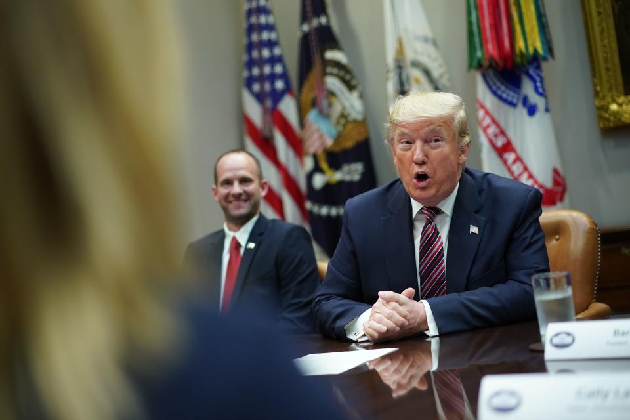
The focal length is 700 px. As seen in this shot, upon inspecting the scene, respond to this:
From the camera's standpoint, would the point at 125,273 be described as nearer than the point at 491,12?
Yes

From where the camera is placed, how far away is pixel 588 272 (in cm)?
273

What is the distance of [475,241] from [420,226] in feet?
0.84

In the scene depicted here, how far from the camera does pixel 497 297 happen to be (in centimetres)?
226

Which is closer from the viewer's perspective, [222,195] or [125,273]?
[125,273]

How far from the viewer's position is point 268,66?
221 inches

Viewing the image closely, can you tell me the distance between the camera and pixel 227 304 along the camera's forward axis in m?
3.93

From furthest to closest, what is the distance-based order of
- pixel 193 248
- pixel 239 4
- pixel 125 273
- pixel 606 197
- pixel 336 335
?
pixel 239 4
pixel 606 197
pixel 193 248
pixel 336 335
pixel 125 273

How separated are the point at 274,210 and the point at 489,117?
1801mm

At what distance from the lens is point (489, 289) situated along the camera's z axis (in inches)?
90.4

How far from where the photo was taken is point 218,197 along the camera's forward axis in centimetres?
434

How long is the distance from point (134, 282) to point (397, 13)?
510 cm

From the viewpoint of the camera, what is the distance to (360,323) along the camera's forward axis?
89.9 inches

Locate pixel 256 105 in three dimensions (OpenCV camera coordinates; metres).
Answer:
(-0.47, -0.84, 5.68)

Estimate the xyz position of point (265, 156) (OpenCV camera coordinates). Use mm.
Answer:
(-397, -428, 5645)

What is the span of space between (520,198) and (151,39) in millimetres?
2286

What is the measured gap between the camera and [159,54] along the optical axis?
451mm

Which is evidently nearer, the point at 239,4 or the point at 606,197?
the point at 606,197

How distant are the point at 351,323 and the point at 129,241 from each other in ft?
6.32

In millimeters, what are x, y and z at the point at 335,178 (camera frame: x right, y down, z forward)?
(156, -242, 5480)

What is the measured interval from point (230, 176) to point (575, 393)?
11.6 ft

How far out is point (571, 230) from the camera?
279 cm

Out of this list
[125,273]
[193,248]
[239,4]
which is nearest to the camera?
[125,273]
